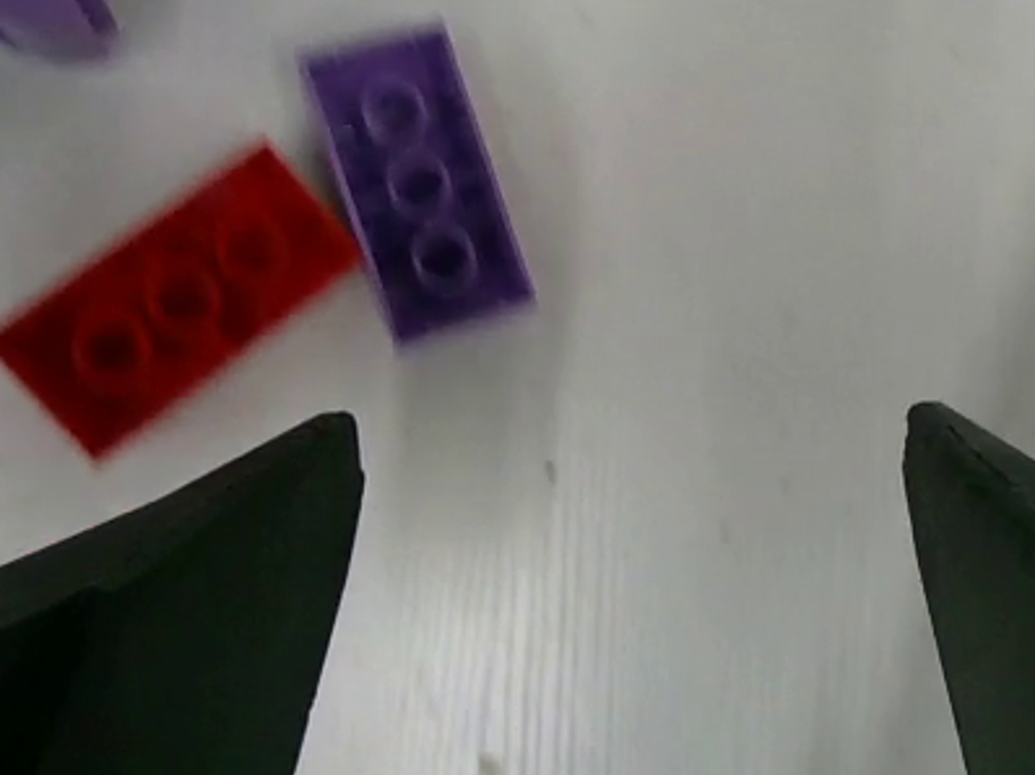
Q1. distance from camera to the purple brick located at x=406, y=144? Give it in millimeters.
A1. 219

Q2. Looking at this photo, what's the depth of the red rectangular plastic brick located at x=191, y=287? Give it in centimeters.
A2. 20.2

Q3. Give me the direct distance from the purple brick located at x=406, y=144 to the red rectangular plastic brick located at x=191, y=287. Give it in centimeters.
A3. 5.2

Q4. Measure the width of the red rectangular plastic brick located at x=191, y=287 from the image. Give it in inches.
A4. 1.2

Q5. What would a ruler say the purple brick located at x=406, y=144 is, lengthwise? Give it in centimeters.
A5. 6.2

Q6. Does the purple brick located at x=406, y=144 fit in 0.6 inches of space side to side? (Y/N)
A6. N.

